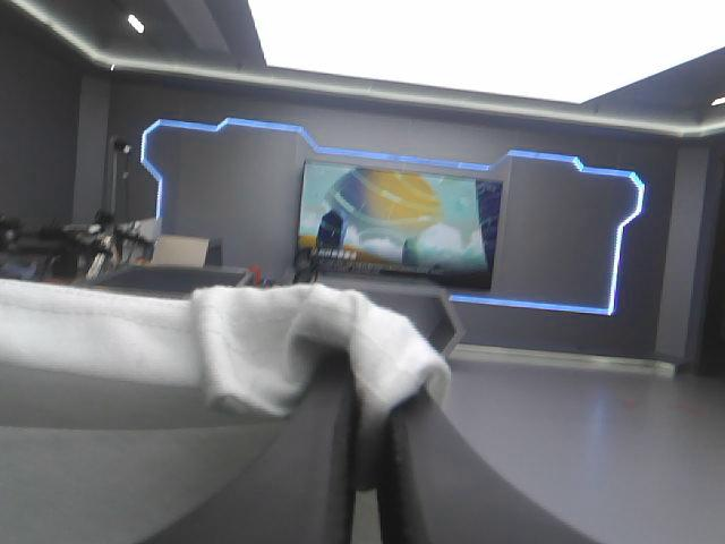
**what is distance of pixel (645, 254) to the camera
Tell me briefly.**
It's 559 cm away.

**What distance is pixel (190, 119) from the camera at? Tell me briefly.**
That's 483 cm.

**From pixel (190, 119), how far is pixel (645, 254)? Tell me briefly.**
I get 450 cm.

